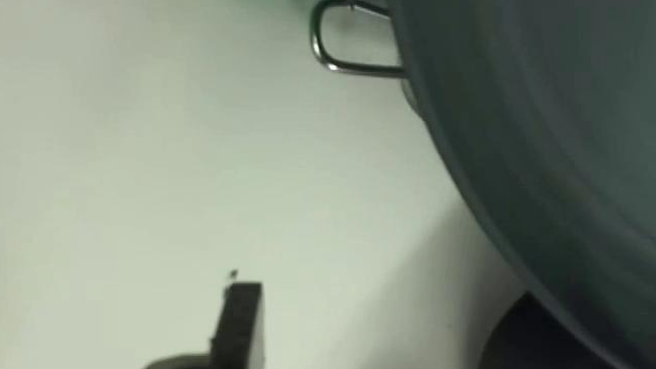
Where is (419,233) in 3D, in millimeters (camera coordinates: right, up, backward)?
(33, -18, -266)

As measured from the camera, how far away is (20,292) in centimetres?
26.5

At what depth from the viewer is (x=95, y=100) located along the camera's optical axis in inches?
9.33

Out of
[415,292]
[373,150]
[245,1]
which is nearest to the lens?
[245,1]

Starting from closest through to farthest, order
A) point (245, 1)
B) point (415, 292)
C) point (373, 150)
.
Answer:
point (245, 1) < point (373, 150) < point (415, 292)

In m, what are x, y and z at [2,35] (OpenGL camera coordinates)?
(-0.098, 0.045, -0.226)

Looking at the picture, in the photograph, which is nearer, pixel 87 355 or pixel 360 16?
pixel 360 16

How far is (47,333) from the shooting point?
0.273 meters

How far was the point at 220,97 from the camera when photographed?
240mm

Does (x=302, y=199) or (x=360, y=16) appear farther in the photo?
(x=302, y=199)

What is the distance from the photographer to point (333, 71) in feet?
0.785

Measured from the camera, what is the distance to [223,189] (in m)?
0.253

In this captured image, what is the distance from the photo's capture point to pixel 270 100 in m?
0.242

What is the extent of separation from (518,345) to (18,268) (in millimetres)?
177

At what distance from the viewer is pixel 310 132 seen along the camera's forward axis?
0.811 feet

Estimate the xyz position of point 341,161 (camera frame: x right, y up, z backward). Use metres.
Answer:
(0.004, 0.008, -0.252)

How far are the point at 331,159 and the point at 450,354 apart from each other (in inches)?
3.80

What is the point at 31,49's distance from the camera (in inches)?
9.00

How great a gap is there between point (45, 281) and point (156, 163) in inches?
2.45

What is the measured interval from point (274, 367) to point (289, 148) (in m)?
0.092

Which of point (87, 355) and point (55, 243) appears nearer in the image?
point (55, 243)

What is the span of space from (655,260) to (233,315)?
112mm

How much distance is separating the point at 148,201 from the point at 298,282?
0.061 m
